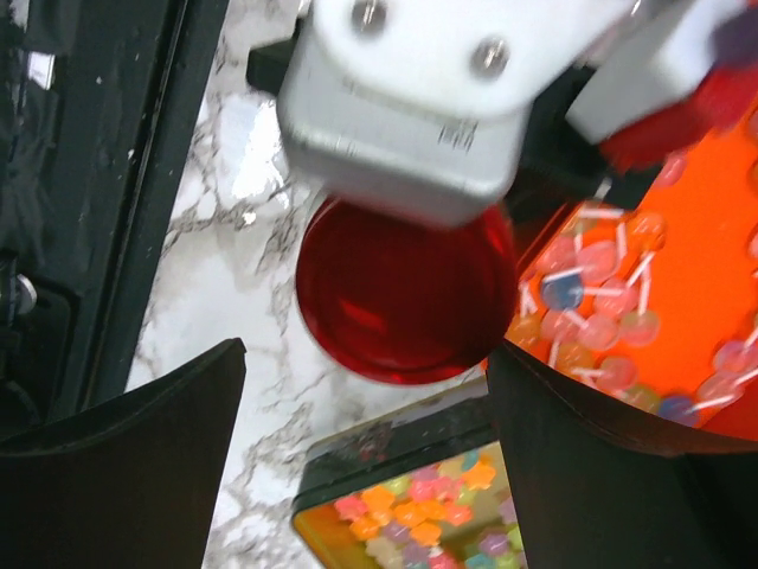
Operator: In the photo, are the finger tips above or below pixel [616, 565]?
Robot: above
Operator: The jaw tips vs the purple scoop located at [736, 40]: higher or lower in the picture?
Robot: lower
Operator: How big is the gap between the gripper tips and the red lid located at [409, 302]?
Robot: 32 mm
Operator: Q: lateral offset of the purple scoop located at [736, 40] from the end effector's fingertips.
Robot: 48 mm right
